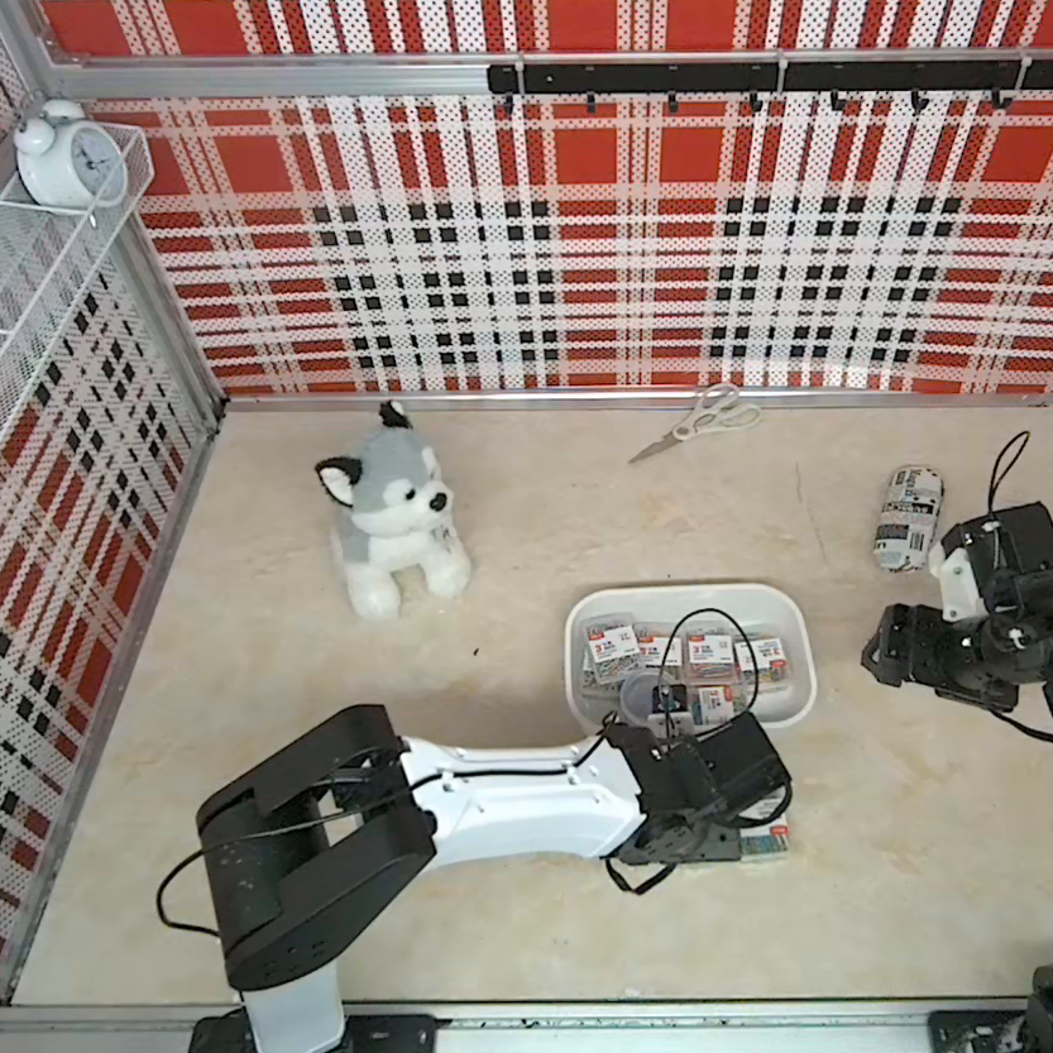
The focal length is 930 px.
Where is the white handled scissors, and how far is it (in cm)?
(718, 406), 122.6 cm
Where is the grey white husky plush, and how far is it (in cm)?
(392, 525), 91.7 cm
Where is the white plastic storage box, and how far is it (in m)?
(738, 651), 0.969 m
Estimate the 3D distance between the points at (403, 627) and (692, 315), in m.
0.539
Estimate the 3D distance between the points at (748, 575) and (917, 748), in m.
0.259
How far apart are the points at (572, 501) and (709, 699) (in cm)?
32.1
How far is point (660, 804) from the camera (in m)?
0.603
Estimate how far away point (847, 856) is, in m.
0.863
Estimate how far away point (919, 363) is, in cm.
125.4
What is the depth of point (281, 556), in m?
1.077
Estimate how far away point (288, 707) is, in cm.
96.5
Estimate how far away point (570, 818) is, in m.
0.551
